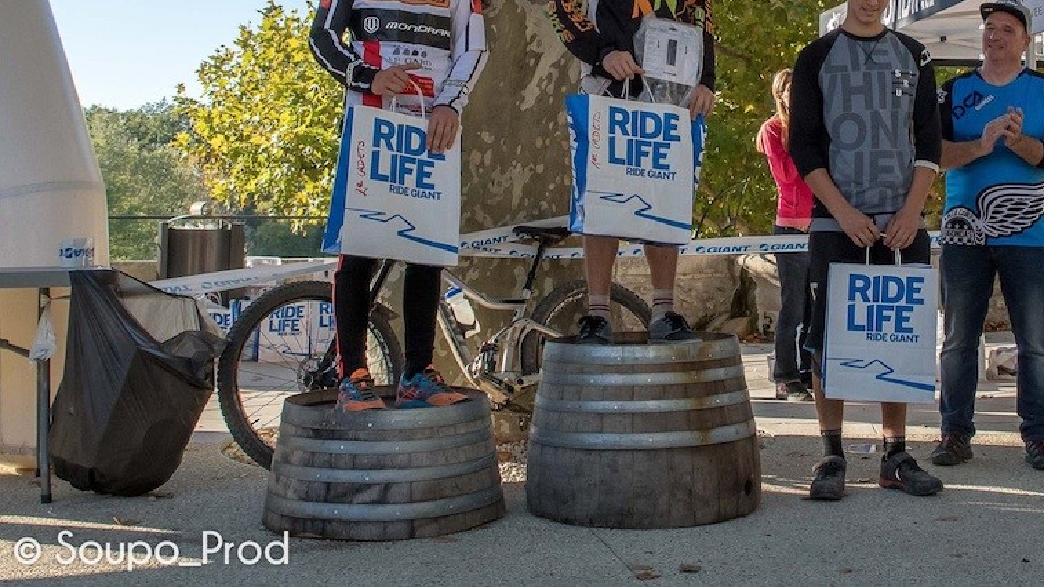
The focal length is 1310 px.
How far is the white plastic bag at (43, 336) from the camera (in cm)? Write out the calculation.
Edge pixels: (50, 307), (35, 361)
True size ≈ 19.5 cm
Size in pixels = sqrt((50 - 35)^2 + (361 - 307)^2) = 56 px
Depth = focal length * true size / size in pixels = 1310 * 19.5 / 56 = 456.2 cm
